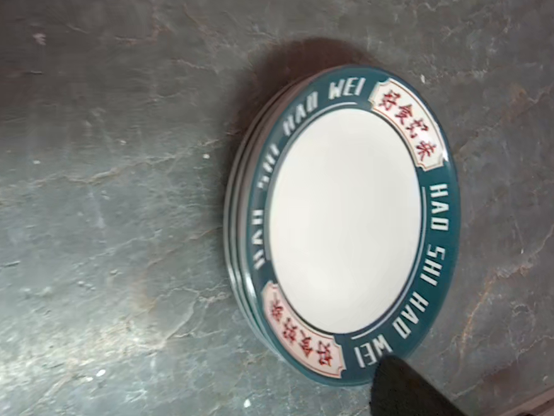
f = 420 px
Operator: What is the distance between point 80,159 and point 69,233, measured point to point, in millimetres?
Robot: 37 millimeters
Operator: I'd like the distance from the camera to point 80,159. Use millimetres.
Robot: 205 millimeters
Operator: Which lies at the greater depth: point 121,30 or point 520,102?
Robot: Point 520,102
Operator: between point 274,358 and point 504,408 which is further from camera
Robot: Point 504,408
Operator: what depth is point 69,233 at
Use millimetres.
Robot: 206 millimeters
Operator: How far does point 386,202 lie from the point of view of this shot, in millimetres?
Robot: 320 millimeters
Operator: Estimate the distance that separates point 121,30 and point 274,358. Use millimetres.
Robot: 214 millimeters
